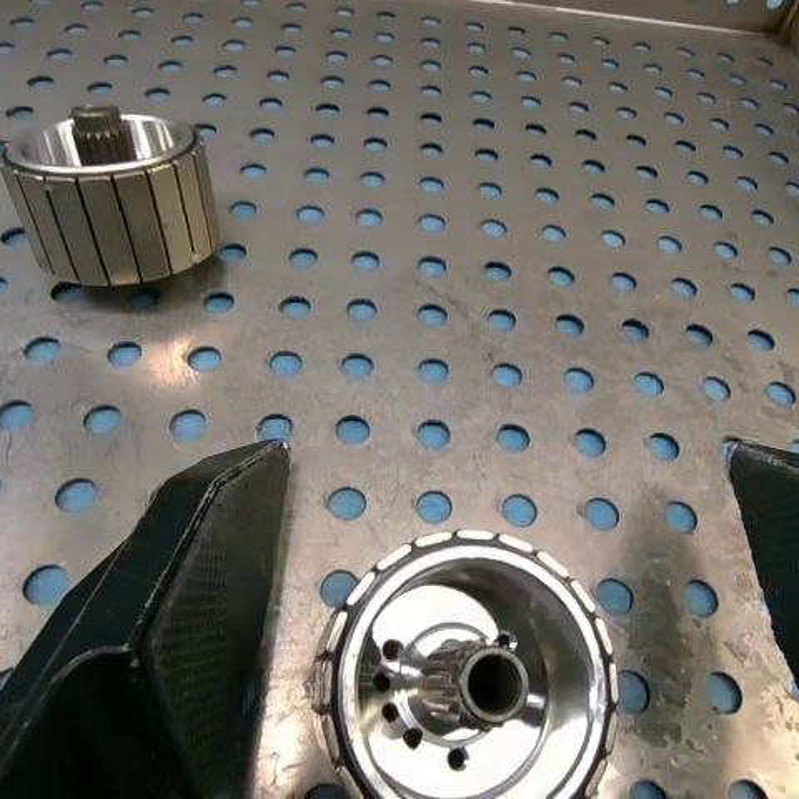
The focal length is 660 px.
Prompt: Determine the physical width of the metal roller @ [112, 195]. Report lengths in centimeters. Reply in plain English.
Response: Width-wise, the metal roller @ [112, 195] comes in at 3.5 cm.

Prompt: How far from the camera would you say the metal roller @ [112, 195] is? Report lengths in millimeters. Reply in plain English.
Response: The camera is separated from the metal roller @ [112, 195] by 114 mm.

